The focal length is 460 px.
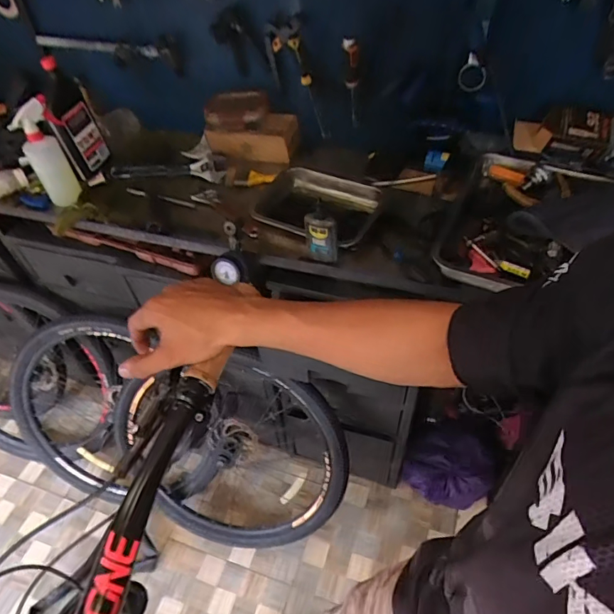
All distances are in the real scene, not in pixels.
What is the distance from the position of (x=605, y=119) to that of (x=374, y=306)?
73.9cm

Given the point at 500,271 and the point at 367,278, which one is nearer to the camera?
the point at 500,271

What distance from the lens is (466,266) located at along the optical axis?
0.715 metres

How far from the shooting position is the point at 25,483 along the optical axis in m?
1.542

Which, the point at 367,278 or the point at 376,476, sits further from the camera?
the point at 376,476

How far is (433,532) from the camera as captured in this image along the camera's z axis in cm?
135.2

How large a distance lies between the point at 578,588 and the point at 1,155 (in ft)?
4.751

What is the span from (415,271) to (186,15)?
77.1 centimetres

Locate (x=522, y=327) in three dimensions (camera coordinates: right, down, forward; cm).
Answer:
(15.6, 1.5, 33.3)

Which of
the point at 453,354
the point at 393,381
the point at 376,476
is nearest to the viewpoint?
the point at 453,354

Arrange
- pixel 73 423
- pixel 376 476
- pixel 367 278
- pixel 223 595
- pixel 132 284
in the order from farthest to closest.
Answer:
pixel 73 423 > pixel 376 476 > pixel 223 595 > pixel 132 284 > pixel 367 278

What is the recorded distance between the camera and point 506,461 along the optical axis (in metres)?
1.366

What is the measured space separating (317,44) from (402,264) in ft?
1.662

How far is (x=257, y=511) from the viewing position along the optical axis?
1386mm

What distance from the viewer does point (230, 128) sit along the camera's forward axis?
108.0 centimetres

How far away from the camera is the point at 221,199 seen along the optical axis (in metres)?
1.092

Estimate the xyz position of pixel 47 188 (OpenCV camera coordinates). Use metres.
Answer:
(-0.598, -0.272, 1.083)

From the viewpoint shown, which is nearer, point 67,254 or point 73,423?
point 67,254

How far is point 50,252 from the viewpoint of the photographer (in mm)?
1193

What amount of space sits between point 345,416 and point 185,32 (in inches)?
39.57

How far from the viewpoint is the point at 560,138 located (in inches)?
35.03

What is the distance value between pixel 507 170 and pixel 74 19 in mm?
1066

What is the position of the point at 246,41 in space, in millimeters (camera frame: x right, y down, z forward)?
(-133, -581, 1029)
